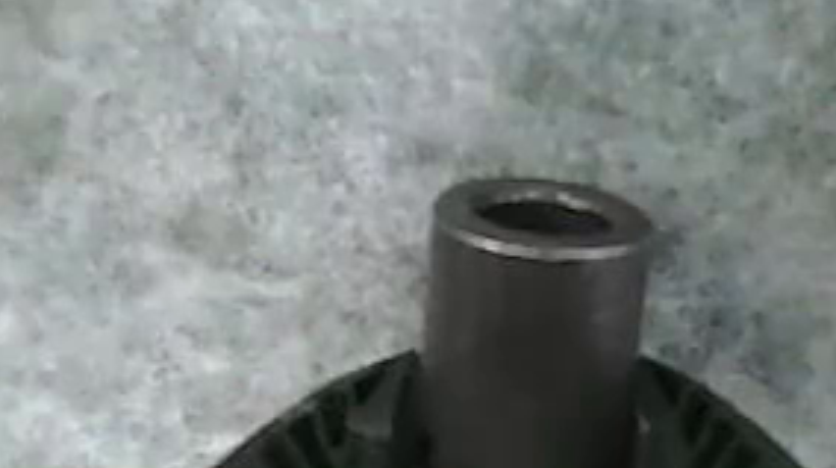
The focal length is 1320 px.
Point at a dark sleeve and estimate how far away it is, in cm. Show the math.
Pixel: (528, 357)
Edge pixels: (420, 393), (634, 415)
Apparent size = sqrt((634 - 420)**2 + (415 - 393)**2) = 215 px
Actual size ~ 1.8 cm
Depth = focal length * actual size / apparent size = 1320 * 1.8 / 215 = 11.1 cm
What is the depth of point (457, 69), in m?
0.123
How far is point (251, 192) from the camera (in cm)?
12.6
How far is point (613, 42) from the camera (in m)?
0.123
